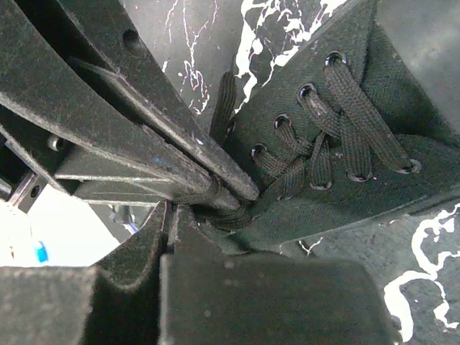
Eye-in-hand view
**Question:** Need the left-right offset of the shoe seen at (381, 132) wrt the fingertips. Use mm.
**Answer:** Right by 75 mm

